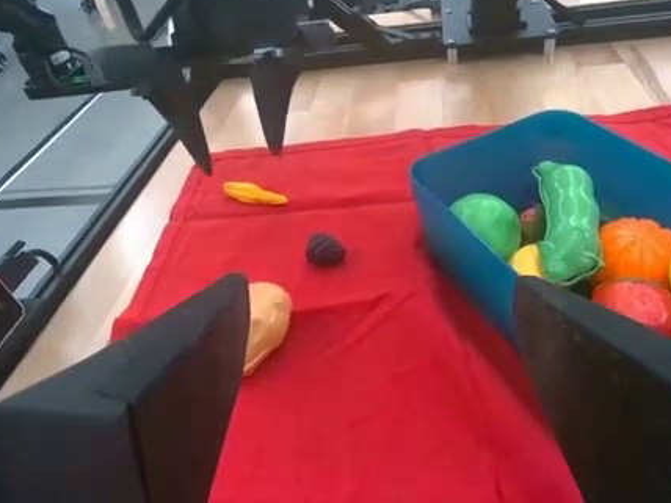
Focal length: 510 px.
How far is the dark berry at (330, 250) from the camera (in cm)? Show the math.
Real size ≈ 2.7 cm
Endpoints: (306, 250), (345, 250)
Size in pixels = 345 − 306 = 39 px
Depth = focal length × real size ÷ size in pixels = 510 × 2.7 ÷ 39 = 35.3 cm
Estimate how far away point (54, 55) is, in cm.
69.8
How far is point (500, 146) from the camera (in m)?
0.345
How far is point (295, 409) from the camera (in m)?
0.274
